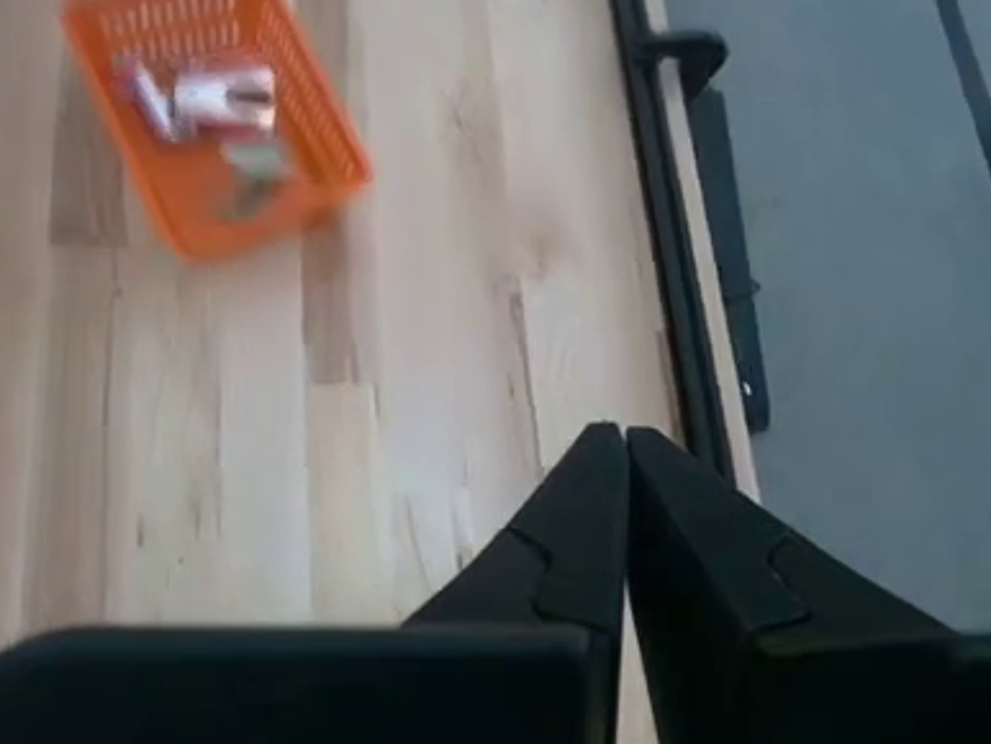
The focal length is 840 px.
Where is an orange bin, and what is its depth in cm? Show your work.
Pixel: (204, 16)
Edge pixels: (119, 145), (311, 52)
Size in the image = √((311 - 119)² + (145 - 52)²) = 213 px
True size ≈ 12.1 cm
Depth = focal length × true size / size in the image = 840 × 12.1 / 213 = 47.7 cm
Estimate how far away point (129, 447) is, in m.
0.424
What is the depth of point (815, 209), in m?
1.746
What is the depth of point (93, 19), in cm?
44.3
